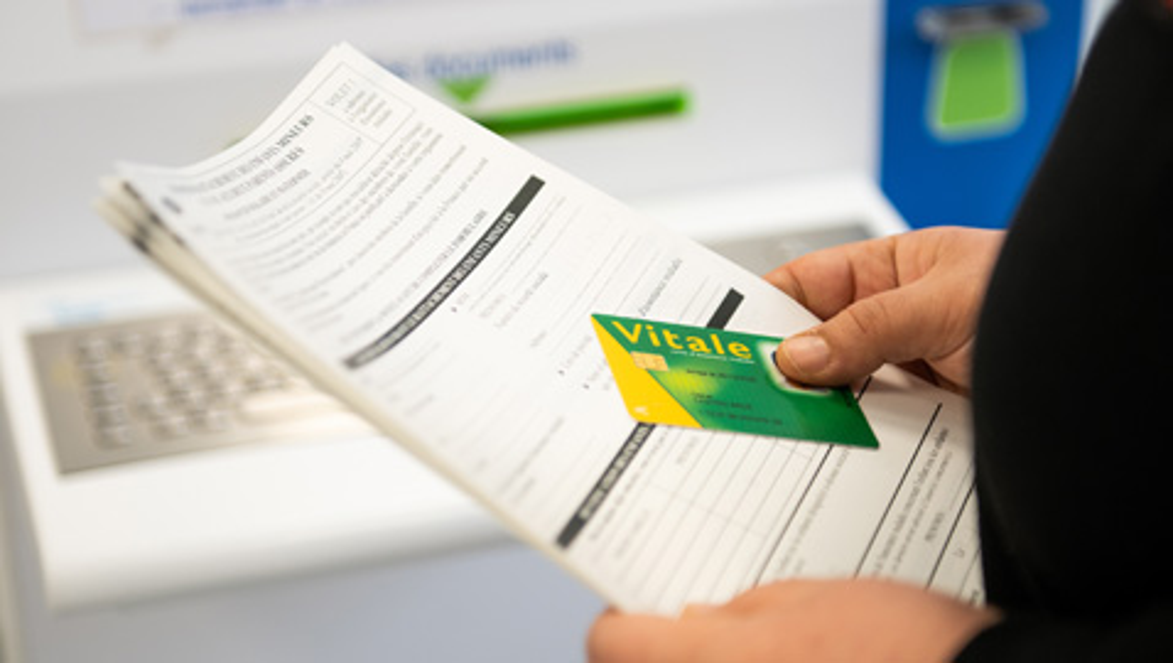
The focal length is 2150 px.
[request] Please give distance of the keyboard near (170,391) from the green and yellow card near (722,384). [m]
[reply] 0.363 m
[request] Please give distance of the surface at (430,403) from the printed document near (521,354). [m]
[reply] 0.047 m
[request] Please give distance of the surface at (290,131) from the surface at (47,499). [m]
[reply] 0.272 m
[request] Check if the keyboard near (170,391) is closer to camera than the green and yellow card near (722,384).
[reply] no
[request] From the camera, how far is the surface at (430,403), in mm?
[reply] 644 mm
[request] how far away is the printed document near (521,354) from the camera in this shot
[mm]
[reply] 680 mm
